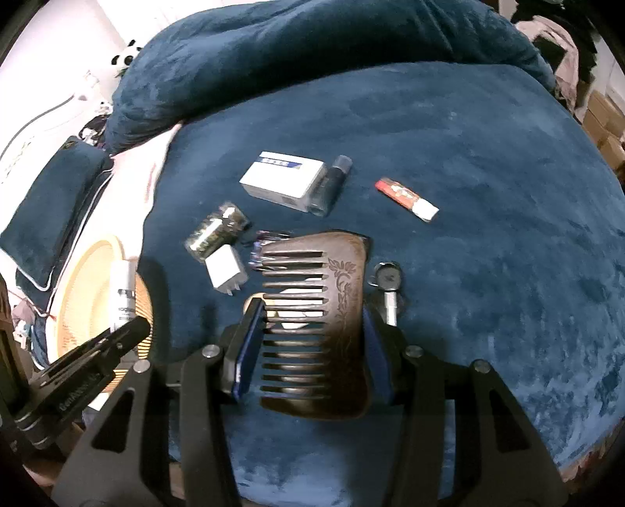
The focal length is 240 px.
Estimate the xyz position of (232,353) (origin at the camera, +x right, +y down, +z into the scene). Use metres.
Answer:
(-0.027, 0.038, 0.077)

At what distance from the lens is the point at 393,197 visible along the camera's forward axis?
268 millimetres

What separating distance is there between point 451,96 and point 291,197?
38.3 cm

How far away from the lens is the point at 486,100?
0.31 metres

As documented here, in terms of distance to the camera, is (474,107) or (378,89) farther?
(378,89)

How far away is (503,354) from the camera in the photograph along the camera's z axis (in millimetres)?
154

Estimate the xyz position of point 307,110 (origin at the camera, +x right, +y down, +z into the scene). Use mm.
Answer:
(-3, -282, 430)

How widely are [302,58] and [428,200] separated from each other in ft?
1.51

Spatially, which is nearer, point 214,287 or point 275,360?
point 275,360

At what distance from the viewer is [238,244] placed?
0.32 meters

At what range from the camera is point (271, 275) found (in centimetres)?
11.9

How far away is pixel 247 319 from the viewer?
0.322 feet

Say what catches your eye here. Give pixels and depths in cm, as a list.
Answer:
- carved wooden comb (344, 311): 11.1 cm

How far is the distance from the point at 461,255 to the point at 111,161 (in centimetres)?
120.2

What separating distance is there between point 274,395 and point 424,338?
15.6cm

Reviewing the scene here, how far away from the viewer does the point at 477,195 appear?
0.24 meters

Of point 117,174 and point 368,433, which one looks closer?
point 368,433

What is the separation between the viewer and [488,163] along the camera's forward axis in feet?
0.83
